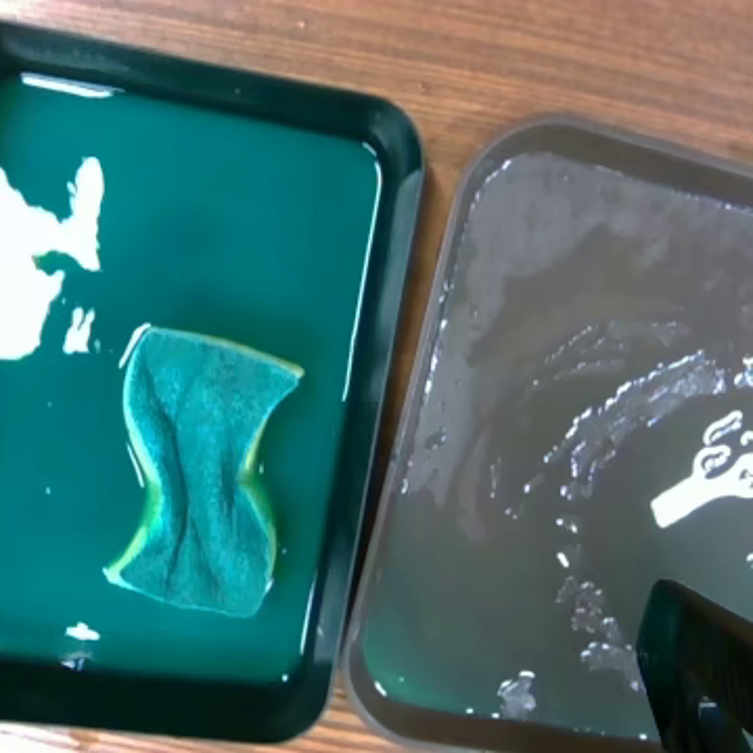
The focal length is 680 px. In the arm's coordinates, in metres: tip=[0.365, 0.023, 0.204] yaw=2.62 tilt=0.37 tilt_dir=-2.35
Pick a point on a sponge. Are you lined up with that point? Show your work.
Sponge: pixel (206, 385)
Going straight down, the gripper lands at: (255, 418)
Gap right in the picture ≈ -0.020 m
Gap up in the picture ≈ 0.013 m
Picture right, in the arm's axes = (cos(yaw), sin(yaw)) = (cos(2.62), sin(2.62)) = (-0.867, 0.498)
Picture up, in the arm's axes = (-sin(yaw), cos(yaw)) = (-0.498, -0.867)
Move = gap right · picture right + gap up · picture up = -0.020 · (-0.867, 0.498) + 0.013 · (-0.498, -0.867) = (0.011, -0.021) m
New position = tip + move = (0.365, 0.023) + (0.011, -0.021) = (0.376, 0.002) m
Length of the move = √(0.011² + (-0.021)²) = 0.024 m
Lined up (within 0.02 m)? 0.024 ≥ 0.02, so no
